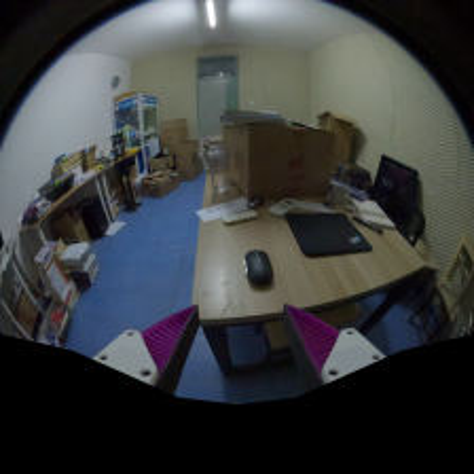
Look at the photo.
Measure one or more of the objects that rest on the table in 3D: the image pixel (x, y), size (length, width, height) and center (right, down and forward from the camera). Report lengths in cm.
- black computer mouse: [259, 269]; [8.0, 5.8, 3.4]; [4.7, 7.1, 40.5] cm

